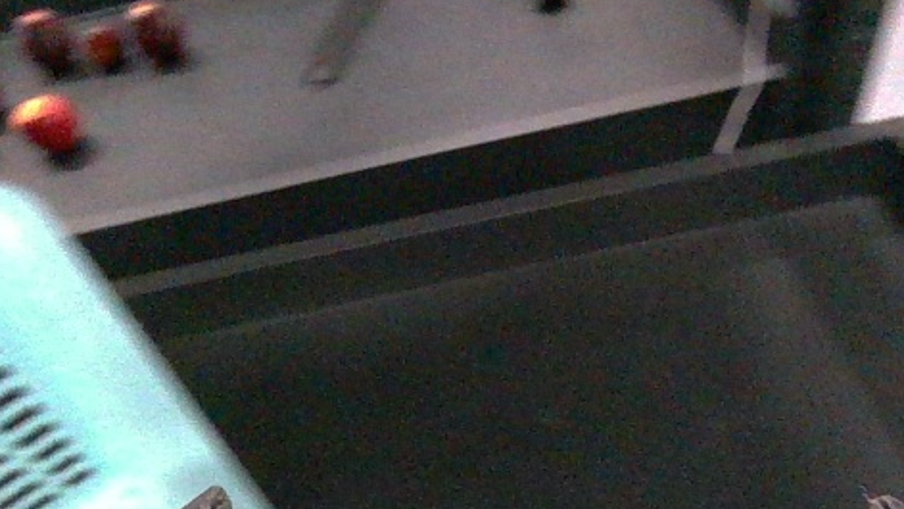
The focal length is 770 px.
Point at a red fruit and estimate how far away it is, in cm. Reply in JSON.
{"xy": [47, 118], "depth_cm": 100.8}
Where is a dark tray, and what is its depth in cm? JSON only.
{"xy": [532, 417], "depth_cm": 65.1}
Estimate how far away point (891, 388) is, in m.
0.62
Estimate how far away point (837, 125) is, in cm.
76.1
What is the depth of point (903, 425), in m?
0.60
